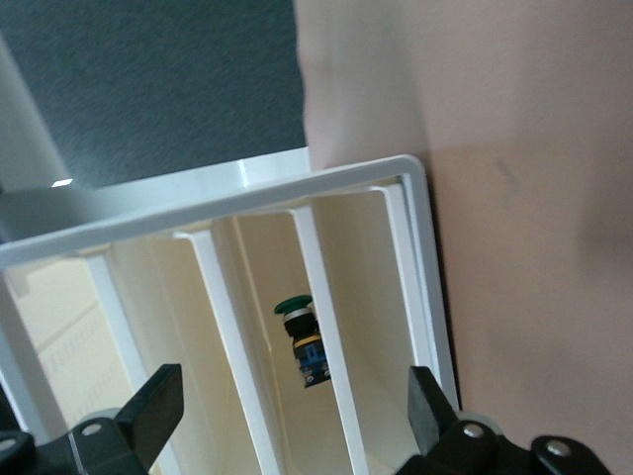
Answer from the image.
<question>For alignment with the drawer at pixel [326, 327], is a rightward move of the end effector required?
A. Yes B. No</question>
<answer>A</answer>
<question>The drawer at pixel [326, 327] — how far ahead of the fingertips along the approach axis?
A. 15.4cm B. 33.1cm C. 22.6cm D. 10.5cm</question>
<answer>D</answer>
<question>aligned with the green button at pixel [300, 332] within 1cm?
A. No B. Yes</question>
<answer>A</answer>
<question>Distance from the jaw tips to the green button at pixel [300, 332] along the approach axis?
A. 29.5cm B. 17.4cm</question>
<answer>B</answer>
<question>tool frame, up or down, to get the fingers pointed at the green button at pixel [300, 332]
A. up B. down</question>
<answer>B</answer>
